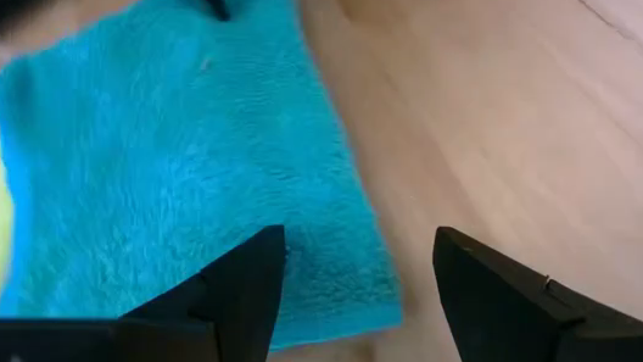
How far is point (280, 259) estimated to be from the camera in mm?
96

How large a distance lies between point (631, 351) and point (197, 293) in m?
0.061

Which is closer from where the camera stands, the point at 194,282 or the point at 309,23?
the point at 194,282

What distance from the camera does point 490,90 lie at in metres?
0.130

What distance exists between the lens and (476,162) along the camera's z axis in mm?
123

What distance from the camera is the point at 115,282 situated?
13.4 centimetres

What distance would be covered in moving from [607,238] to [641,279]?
0.012m

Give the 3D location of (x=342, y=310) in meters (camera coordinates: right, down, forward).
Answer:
(0.006, 0.037, 0.113)

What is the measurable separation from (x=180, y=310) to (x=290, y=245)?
0.202 ft

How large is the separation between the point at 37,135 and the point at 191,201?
0.084m

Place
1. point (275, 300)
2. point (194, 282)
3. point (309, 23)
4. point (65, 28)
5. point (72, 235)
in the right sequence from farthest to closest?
point (65, 28) → point (309, 23) → point (72, 235) → point (275, 300) → point (194, 282)

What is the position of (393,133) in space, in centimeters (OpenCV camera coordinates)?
(2.5, -1.7, 13.8)

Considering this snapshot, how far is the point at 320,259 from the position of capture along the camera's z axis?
0.119m

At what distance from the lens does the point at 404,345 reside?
11.2cm

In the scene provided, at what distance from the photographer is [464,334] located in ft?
0.283

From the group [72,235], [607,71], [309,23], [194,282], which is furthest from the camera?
[309,23]

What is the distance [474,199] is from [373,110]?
49 mm

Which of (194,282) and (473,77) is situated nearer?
(194,282)

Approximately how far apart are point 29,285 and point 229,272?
11.2cm

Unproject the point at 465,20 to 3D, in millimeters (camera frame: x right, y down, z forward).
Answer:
(53, -59, 143)

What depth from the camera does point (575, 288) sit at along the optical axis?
0.332 feet

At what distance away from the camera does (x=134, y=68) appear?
162 millimetres
